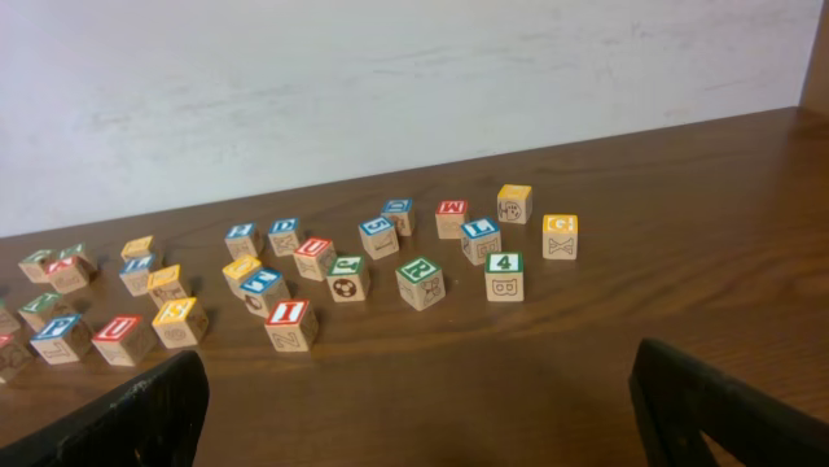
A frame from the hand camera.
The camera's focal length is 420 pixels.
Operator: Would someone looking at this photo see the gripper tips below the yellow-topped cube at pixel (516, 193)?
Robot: Yes.
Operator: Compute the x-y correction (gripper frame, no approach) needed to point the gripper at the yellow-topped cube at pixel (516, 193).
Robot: Shift 4 in right and 3 in down.
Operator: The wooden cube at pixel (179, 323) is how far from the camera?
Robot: 14 in.
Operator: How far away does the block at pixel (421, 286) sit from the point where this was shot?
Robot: I'd estimate 14 in.
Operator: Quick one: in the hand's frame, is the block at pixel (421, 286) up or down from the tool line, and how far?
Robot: Go 4 in down.
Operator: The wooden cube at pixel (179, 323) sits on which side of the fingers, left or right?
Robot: Left, no doubt.
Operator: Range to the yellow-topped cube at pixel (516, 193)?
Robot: I'd estimate 18 in.
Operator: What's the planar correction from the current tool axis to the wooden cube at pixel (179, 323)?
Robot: Go 8 in left and 6 in down.
